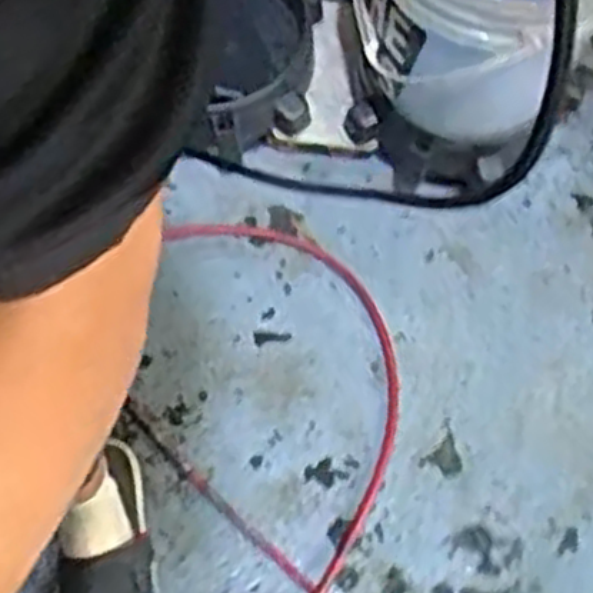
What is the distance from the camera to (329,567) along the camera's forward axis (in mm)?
1272

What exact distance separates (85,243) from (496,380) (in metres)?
1.118

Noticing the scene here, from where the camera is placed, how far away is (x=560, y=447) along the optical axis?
1324 mm

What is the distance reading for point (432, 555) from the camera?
1.273 m

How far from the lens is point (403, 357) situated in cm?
136.9

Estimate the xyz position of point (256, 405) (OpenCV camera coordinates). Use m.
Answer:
(-0.051, 0.139, 1.346)

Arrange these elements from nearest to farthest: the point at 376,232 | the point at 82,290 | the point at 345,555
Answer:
1. the point at 82,290
2. the point at 345,555
3. the point at 376,232

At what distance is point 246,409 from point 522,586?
402 millimetres

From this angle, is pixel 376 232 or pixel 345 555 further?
pixel 376 232

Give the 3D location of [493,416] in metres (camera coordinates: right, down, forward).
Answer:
(0.255, 0.154, 1.332)

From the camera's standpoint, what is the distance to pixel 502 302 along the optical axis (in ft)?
4.535

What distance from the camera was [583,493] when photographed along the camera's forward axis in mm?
1302

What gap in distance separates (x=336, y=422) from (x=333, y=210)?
0.297m

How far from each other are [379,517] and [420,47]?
0.576 meters

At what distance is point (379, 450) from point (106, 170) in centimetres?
108.8

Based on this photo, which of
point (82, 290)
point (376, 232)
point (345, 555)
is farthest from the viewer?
point (376, 232)

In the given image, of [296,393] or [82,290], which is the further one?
[296,393]

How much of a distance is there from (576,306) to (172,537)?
1.990 ft

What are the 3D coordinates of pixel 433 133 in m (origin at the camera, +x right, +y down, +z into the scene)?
(0.189, -0.224, 1.393)

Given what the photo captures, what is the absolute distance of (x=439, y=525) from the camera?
1287 millimetres

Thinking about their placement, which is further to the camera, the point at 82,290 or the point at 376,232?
the point at 376,232

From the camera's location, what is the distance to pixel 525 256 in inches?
54.96

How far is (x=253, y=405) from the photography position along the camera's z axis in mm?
1343
